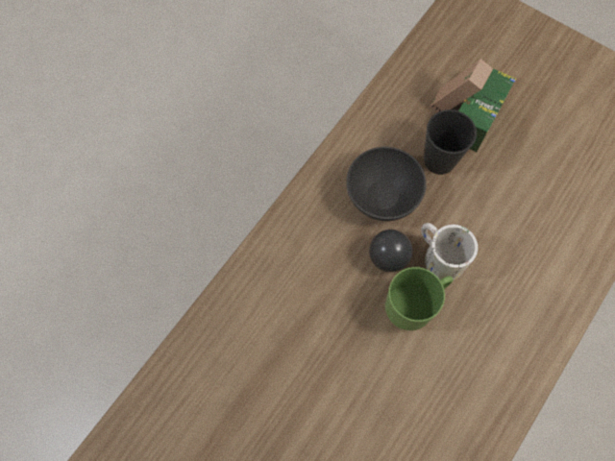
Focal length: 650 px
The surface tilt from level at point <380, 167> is 44 deg.
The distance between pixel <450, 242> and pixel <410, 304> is 13 cm.
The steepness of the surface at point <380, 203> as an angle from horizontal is 1 deg.
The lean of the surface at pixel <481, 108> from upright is 90 deg.
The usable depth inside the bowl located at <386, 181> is 6 cm.
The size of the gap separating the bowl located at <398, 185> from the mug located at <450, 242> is 3 cm.
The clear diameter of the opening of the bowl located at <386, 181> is 13 cm.
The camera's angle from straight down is 21 deg.
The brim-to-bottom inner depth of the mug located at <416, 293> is 8 cm.
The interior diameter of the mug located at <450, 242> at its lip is 7 cm.
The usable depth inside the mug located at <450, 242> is 8 cm.
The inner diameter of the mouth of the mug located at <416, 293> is 9 cm.
